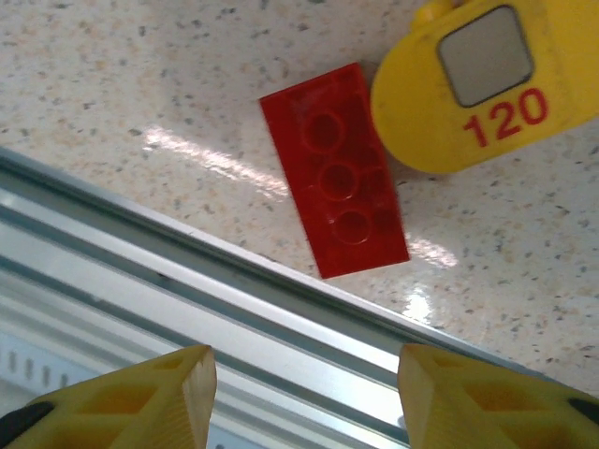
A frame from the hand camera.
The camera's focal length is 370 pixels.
The physical width of the long red brick comes out to 32 millimetres.
Looking through the camera, the long red brick is about 119 millimetres away.
The aluminium rail at (187, 281) and the long red brick at (335, 182) are 90 millimetres apart.
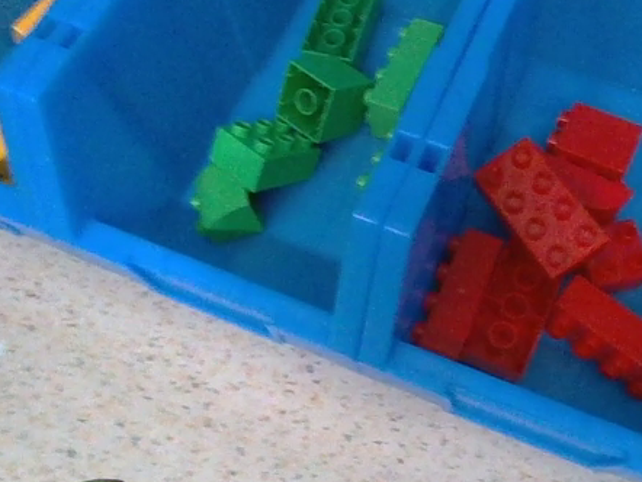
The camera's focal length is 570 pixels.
The physical width of one of the red legos comes out to 35 millimetres.
Looking through the camera, the red legos is about 257 millimetres away.
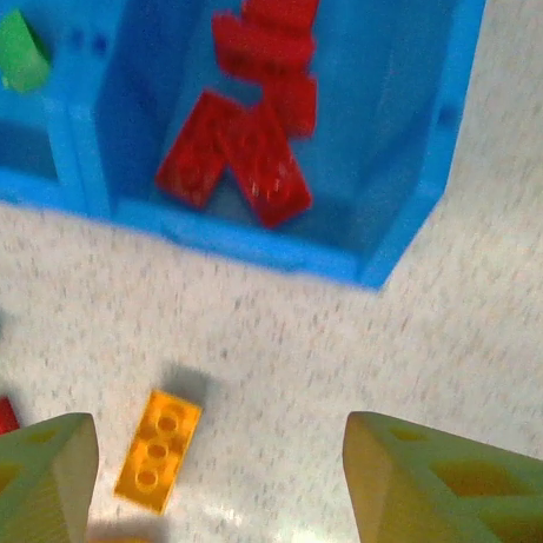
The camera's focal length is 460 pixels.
The physical width of the orange brick comes out to 30 millimetres.
Looking through the camera, the table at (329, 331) is about 280 millimetres away.
